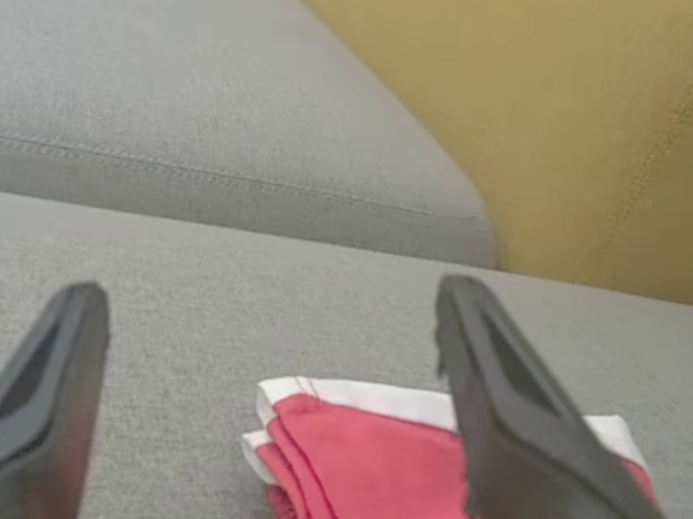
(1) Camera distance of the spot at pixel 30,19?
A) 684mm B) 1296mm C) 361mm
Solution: A) 684mm
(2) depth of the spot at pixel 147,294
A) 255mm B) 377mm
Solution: B) 377mm
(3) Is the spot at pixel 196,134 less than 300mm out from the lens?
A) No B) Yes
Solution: A) No
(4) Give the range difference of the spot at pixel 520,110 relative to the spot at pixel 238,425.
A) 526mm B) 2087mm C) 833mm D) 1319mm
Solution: A) 526mm
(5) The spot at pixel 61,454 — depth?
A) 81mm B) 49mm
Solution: A) 81mm
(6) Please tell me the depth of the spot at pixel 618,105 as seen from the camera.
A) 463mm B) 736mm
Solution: B) 736mm
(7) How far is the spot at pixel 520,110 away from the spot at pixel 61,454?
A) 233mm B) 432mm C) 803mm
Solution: C) 803mm
